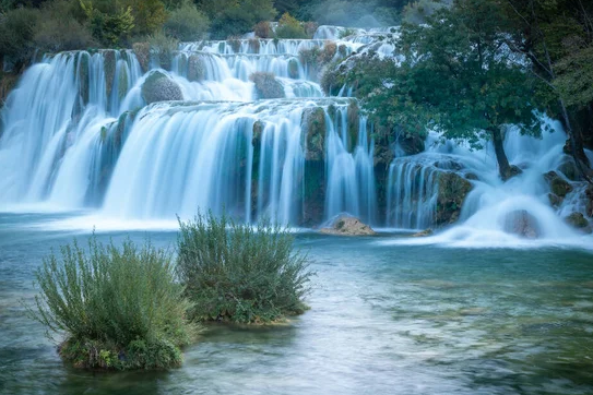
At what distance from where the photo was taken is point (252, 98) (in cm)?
3114

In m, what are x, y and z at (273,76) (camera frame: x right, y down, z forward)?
(-0.90, -4.76, 31.56)

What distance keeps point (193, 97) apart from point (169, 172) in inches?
288

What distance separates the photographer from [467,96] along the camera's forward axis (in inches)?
790

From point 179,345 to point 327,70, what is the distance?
2105cm

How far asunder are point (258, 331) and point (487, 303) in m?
3.51

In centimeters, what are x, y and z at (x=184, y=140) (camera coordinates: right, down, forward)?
(-340, -174, 2426)

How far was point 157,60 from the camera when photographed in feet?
104

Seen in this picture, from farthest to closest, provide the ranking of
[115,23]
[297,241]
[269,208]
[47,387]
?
[115,23] → [269,208] → [297,241] → [47,387]

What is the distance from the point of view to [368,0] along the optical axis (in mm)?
54322

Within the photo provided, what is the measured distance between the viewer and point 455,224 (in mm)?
19863

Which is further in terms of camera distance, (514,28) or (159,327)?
(514,28)

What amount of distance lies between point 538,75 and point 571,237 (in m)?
4.12

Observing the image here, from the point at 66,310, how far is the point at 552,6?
14760mm

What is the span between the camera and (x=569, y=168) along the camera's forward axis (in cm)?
2073

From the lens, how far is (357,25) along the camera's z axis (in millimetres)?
51479

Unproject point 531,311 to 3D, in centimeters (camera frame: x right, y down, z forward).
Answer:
(317, 154, 1074)

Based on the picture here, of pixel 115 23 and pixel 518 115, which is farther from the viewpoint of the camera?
pixel 115 23

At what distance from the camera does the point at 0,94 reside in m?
32.3

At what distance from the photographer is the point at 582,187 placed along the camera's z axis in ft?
63.8

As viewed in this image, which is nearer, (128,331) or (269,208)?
(128,331)

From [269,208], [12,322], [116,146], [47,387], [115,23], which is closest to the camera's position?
[47,387]

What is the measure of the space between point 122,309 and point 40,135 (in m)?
24.6
